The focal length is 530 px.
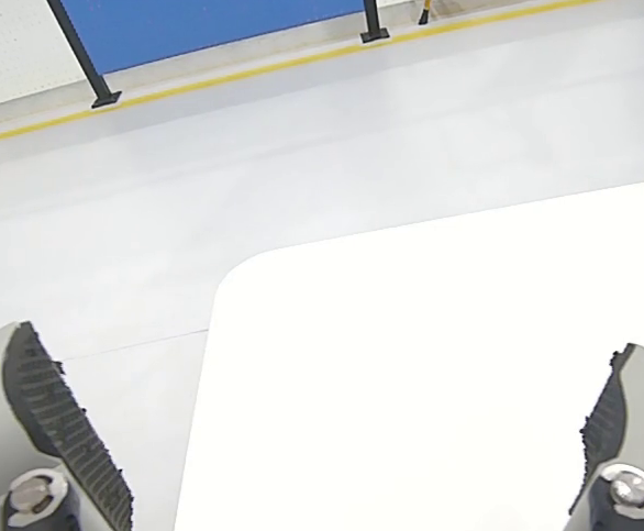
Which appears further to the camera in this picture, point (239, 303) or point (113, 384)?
point (113, 384)

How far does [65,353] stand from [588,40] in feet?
7.73

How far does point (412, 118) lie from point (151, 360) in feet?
4.36

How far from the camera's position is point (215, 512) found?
0.29 metres

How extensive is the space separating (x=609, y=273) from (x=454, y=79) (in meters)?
2.08

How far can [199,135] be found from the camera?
233.4 cm

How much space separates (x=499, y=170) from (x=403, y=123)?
49.8 cm

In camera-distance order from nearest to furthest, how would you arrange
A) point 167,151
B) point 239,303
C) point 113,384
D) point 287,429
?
point 287,429 < point 239,303 < point 113,384 < point 167,151

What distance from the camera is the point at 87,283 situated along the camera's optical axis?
5.618 ft

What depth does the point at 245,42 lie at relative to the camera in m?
2.82

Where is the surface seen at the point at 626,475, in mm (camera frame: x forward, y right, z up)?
(80, 51, -34)

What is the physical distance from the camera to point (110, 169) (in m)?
2.28

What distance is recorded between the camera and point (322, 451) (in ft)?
1.00

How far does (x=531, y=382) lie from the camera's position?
1.007ft

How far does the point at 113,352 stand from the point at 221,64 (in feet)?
6.21

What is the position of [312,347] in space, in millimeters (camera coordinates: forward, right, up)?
(368, -7, -58)

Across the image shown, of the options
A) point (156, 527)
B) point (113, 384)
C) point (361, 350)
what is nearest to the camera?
point (361, 350)

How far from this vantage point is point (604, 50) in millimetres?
2185

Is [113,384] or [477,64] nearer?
[113,384]

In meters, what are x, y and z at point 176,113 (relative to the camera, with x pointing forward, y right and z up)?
(2.568, -0.672, 0.697)

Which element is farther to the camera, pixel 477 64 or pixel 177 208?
pixel 477 64

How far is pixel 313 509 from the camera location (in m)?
0.28

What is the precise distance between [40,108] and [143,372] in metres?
2.21
